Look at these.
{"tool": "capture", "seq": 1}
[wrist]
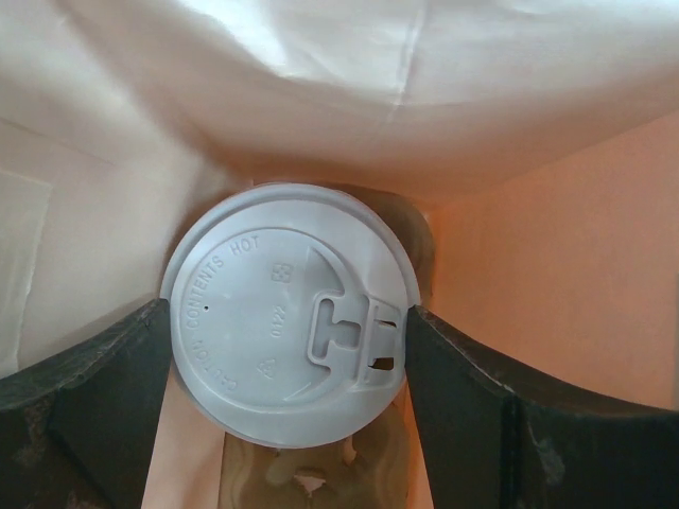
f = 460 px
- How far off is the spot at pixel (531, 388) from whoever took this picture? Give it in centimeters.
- 8.3 cm or so.
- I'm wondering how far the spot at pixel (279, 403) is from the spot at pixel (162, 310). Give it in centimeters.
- Estimated: 4.7 cm.
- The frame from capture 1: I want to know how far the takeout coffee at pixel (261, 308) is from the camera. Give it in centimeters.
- I'd estimate 14.2 cm.
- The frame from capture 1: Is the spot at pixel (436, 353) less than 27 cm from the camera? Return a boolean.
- True
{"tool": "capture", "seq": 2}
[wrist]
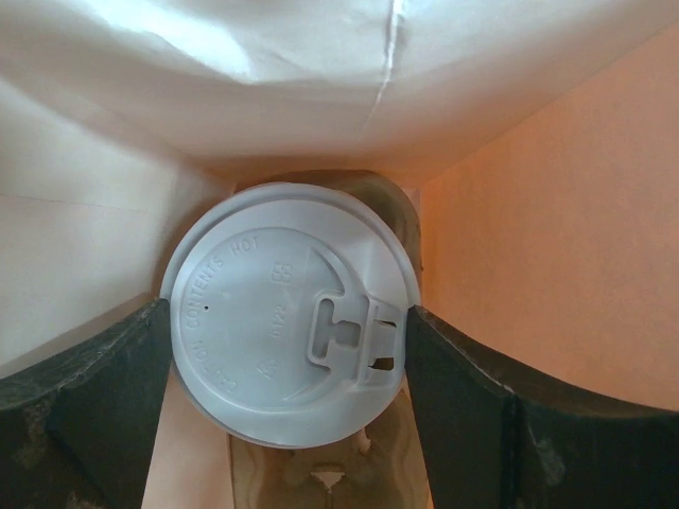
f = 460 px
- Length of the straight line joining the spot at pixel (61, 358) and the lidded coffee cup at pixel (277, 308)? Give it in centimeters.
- It's about 6.6 cm.
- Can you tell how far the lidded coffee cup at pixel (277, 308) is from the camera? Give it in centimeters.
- The lidded coffee cup at pixel (277, 308) sits about 14.4 cm away.
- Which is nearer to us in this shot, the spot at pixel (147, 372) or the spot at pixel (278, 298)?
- The spot at pixel (147, 372) sits closer.
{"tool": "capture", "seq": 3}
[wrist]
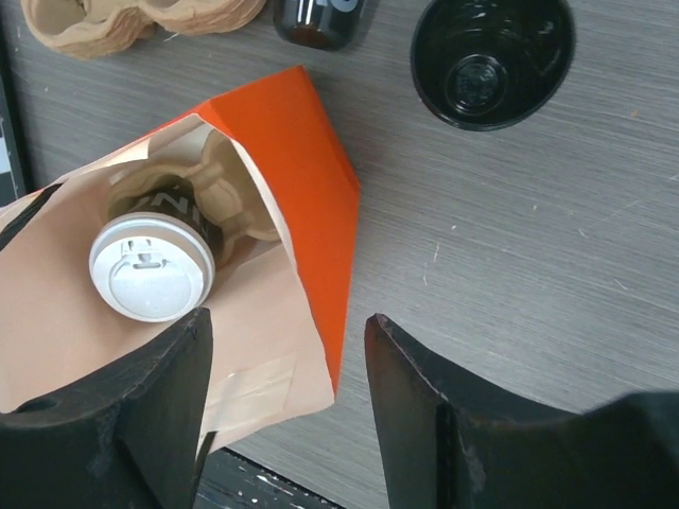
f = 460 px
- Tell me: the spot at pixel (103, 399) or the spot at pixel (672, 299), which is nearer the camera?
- The spot at pixel (103, 399) is nearer the lens.
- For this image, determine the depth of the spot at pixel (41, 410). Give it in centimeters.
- Roughly 6.0 cm.
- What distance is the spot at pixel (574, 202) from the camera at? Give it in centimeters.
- Looks like 37.2 cm.
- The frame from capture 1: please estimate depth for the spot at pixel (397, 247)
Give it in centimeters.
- Looks like 14.6 cm.
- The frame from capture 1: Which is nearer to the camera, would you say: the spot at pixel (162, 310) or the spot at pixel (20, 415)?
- The spot at pixel (20, 415), it seems.
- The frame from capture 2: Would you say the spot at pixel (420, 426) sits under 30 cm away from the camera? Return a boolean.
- True
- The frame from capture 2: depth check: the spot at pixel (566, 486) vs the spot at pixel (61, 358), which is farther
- Farther: the spot at pixel (61, 358)
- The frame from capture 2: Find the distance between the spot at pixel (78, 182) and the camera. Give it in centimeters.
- That's 10.9 cm.
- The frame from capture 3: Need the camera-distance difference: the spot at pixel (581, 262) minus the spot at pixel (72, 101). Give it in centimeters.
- Looks like -7.3 cm.
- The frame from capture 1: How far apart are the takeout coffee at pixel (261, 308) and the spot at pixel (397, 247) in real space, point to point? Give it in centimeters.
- The distance is about 4.6 cm.
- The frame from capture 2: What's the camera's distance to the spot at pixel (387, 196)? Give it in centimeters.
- Looks like 18.6 cm.
